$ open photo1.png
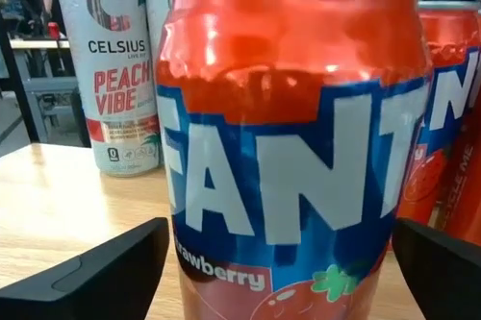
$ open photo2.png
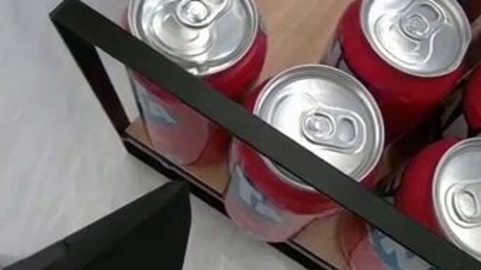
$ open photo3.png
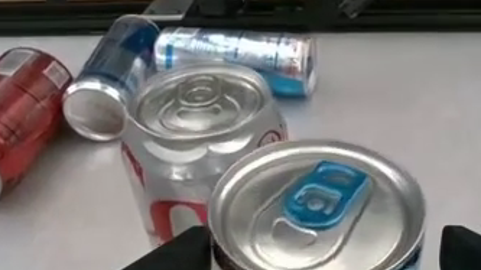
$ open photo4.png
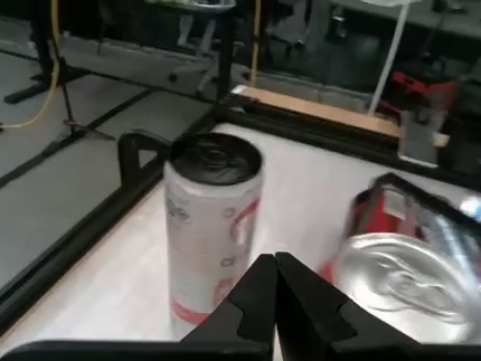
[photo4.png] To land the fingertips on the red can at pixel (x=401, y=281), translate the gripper 48 mm right, 13 mm down and 14 mm forward.
